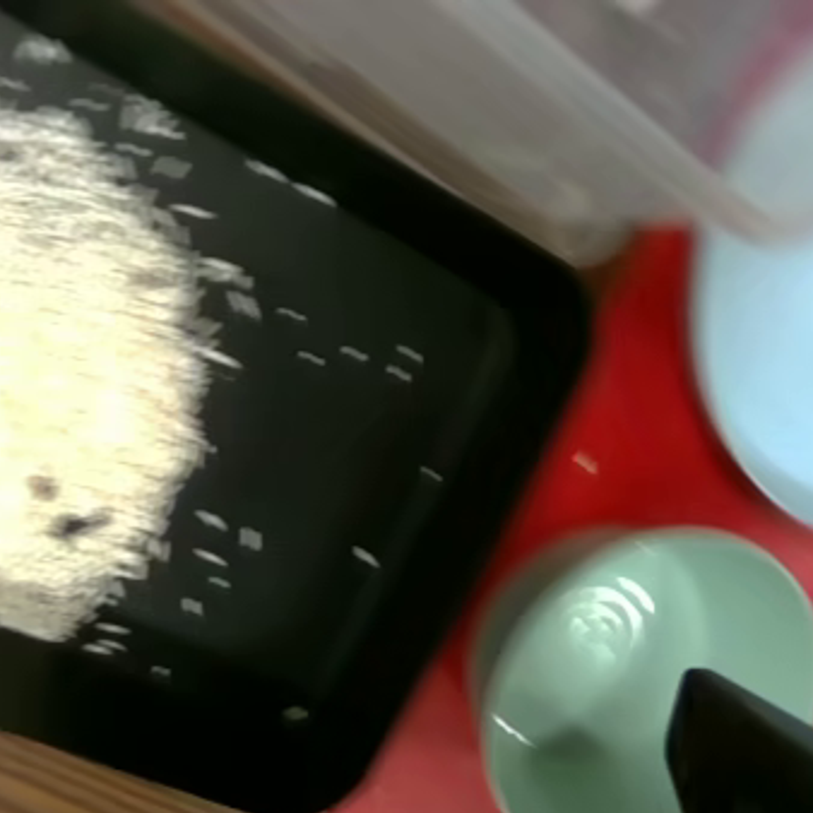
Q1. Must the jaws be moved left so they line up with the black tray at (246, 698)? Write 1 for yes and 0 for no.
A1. 1

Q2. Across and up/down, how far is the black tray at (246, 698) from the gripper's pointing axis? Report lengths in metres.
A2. 0.022 metres to the left, then 0.128 metres down.

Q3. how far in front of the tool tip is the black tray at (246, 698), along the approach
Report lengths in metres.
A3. Approx. 0.132 metres.

